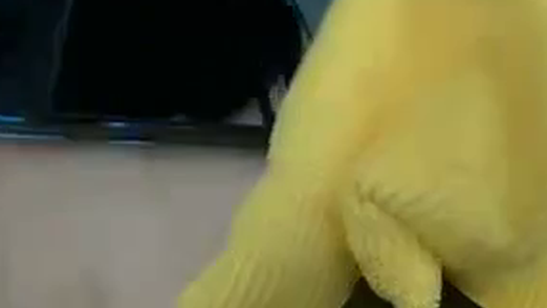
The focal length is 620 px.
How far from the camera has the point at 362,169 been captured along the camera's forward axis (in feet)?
0.310

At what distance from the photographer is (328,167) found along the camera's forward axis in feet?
0.313

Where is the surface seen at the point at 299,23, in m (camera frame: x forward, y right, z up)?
(0.133, 0.006, 0.027)

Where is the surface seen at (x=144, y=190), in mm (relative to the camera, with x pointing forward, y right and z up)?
(119, -24, -7)

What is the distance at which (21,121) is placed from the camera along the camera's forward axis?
12.4cm

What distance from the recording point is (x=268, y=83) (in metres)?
0.127

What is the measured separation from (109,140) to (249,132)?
2.7 centimetres

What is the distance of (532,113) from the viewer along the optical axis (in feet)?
0.323

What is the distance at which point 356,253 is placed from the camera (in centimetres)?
9.1

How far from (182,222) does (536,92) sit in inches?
2.63

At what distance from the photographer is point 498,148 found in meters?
0.097

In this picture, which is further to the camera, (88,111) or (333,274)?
(88,111)

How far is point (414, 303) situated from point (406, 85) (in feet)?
0.119

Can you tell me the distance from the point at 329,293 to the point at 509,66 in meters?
0.048

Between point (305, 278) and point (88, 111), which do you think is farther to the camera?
point (88, 111)

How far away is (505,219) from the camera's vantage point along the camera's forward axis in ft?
0.306

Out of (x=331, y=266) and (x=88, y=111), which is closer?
(x=331, y=266)

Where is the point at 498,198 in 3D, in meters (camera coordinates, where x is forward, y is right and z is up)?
(0.094, 0.036, -0.007)

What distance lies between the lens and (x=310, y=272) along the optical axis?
0.302 feet
